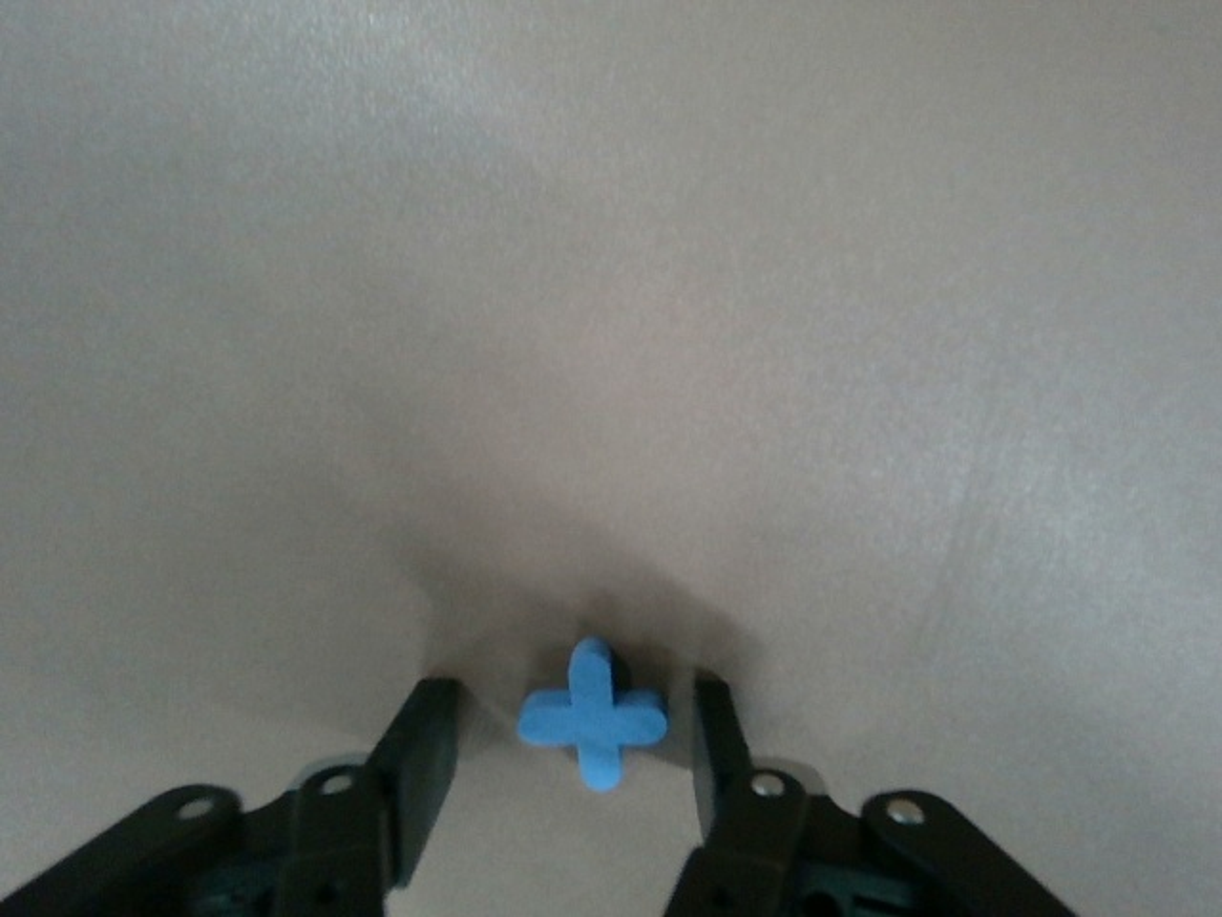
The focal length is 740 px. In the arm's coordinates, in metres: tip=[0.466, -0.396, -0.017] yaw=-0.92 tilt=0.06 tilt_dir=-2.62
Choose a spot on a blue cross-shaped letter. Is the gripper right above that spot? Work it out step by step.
Blue cross-shaped letter: pixel (594, 717)
Where the gripper would land: (570, 746)
Error right in the image ~ 0.007 m
Error up in the image ~ 0.015 m
Image right, in the arm's axes = (cos(yaw), sin(yaw)) = (cos(-0.92), sin(-0.92)) = (0.606, -0.796)
Image up, in the arm's axes = (-sin(yaw), cos(yaw)) = (0.796, 0.606)
Move = error right * image right + error up * image up = 0.007 * (0.606, -0.796) + 0.015 * (0.796, 0.606) = (0.016, 0.004) m
New position = tip + move = (0.466, -0.396) + (0.016, 0.004) = (0.482, -0.392) m
Distance to move = sqrt(0.016**2 + 0.004**2) = 0.016 m
Lined up (within 0.02 m)? 0.016 < 0.02, so yes
